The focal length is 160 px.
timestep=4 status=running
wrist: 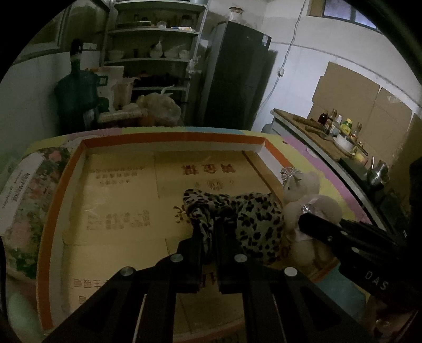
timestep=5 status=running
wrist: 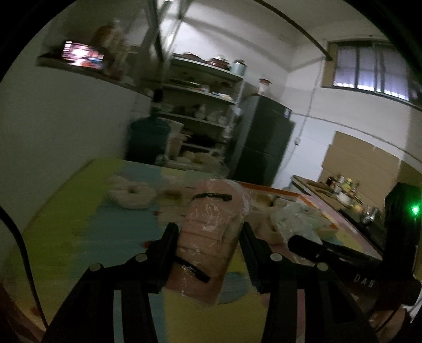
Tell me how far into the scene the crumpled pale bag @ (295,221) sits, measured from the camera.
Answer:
From where the picture was taken, the crumpled pale bag @ (295,221) is about 158 mm away.
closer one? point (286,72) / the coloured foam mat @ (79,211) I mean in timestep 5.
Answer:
For point (286,72) versus the coloured foam mat @ (79,211), closer to the camera is the coloured foam mat @ (79,211).
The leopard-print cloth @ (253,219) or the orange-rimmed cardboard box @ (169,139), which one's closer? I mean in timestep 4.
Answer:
Between the orange-rimmed cardboard box @ (169,139) and the leopard-print cloth @ (253,219), the one that comes first in depth is the leopard-print cloth.
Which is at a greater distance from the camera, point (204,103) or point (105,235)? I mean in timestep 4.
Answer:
Comparing point (204,103) with point (105,235), the object at greater depth is point (204,103).
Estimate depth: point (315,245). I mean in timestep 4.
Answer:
The distance from the camera to point (315,245) is 127 mm.
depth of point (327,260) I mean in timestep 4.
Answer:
Looking through the camera, point (327,260) is about 115 mm away.
